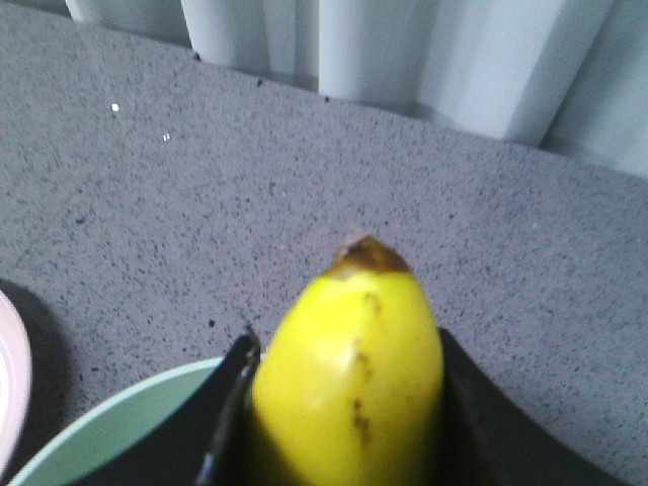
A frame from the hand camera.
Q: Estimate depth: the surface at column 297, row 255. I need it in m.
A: 0.338 m
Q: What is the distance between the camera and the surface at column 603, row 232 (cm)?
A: 35.9 cm
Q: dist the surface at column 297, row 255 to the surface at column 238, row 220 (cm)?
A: 5.3 cm
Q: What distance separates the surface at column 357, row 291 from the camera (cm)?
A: 9.3 cm
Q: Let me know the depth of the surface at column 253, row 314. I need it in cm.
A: 31.2 cm
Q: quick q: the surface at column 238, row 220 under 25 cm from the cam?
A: No
